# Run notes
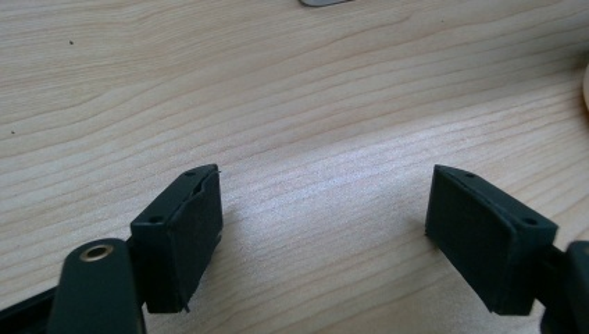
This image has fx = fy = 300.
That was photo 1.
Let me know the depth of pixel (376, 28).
6.2 inches
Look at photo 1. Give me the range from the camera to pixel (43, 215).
4.2 inches
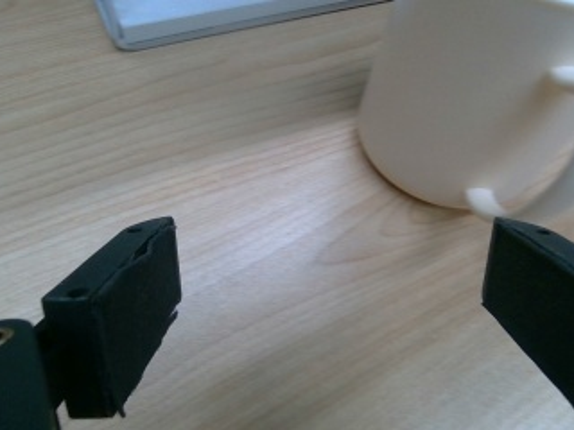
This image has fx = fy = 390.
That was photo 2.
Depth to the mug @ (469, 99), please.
4.8 inches
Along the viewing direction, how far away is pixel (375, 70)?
6.2 inches
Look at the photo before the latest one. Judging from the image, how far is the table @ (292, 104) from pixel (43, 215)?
4.0 inches
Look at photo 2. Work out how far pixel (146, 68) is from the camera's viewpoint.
8.1 inches
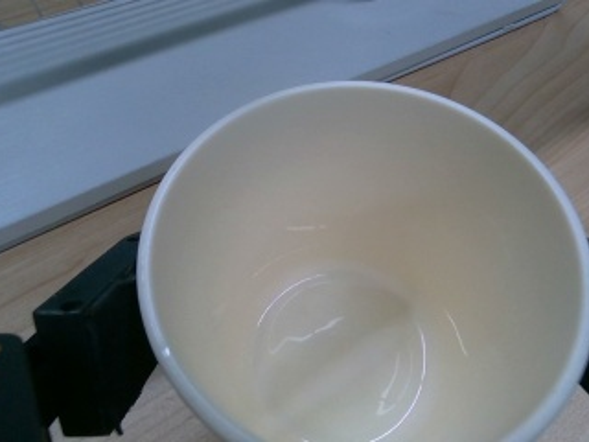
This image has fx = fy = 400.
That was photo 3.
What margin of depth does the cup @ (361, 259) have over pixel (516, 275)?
1.5 inches
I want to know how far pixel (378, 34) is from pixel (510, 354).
8.4 inches
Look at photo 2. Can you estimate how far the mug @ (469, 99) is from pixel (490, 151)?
0.9 inches
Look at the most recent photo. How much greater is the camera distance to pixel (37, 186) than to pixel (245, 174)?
3.4 inches
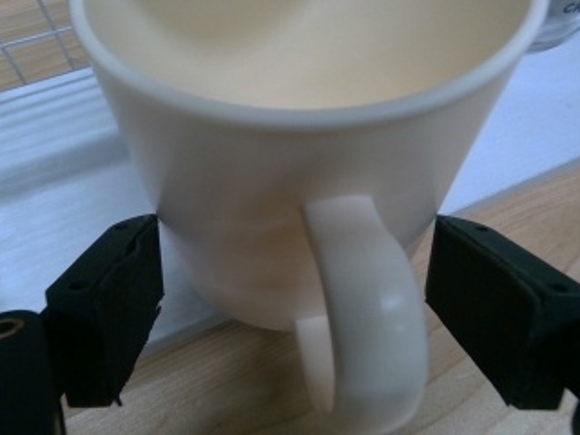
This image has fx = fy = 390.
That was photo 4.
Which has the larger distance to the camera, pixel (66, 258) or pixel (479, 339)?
pixel (66, 258)
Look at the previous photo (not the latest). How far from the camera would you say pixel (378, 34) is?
9.4 inches
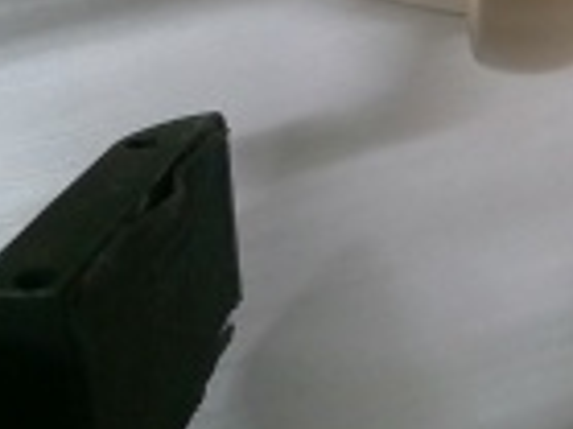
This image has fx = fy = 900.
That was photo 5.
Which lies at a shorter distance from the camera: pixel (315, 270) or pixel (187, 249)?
pixel (187, 249)
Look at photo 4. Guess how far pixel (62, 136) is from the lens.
6.6 inches
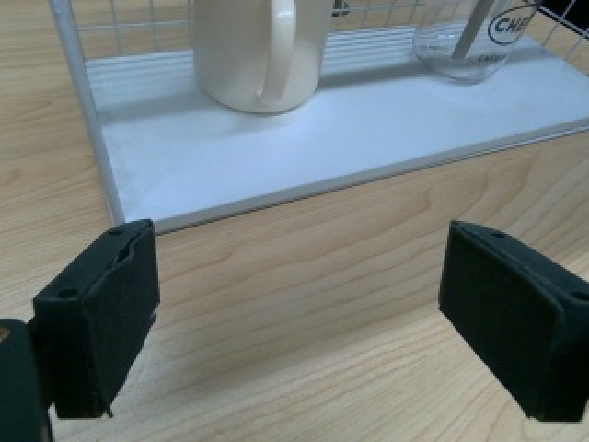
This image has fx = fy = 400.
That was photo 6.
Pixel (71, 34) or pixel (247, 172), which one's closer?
pixel (71, 34)
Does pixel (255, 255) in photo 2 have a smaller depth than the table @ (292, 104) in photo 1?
no
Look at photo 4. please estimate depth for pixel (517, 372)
2.9 inches
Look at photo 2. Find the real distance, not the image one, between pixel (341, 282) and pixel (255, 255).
1.4 inches
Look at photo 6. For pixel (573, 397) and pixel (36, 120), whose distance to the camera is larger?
pixel (36, 120)
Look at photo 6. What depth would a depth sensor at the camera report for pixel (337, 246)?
8.8 inches
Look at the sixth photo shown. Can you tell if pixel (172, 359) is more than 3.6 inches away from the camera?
yes
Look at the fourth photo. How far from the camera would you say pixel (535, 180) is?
6.6 inches
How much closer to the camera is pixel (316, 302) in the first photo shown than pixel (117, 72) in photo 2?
4.3 inches
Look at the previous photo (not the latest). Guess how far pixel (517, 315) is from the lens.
4.3 inches
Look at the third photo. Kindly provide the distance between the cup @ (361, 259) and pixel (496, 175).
1.8 inches
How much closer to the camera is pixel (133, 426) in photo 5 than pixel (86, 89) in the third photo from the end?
4.3 inches
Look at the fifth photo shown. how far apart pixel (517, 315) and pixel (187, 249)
1.8 inches
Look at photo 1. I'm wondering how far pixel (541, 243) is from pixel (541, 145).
3.2 inches
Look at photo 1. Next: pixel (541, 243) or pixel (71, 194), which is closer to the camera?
pixel (541, 243)
